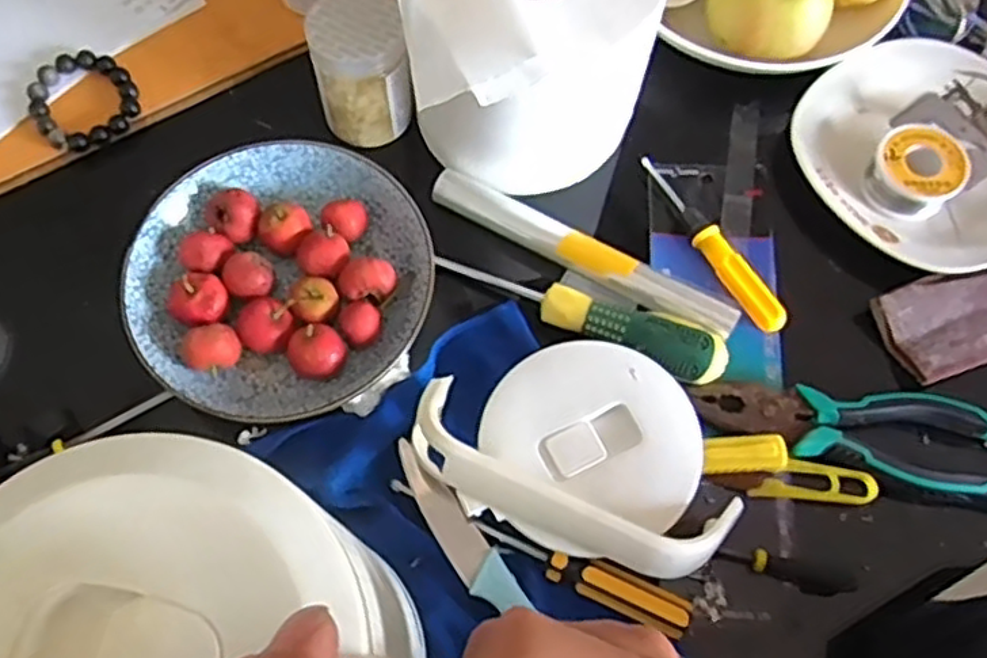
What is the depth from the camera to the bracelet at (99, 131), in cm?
54.8
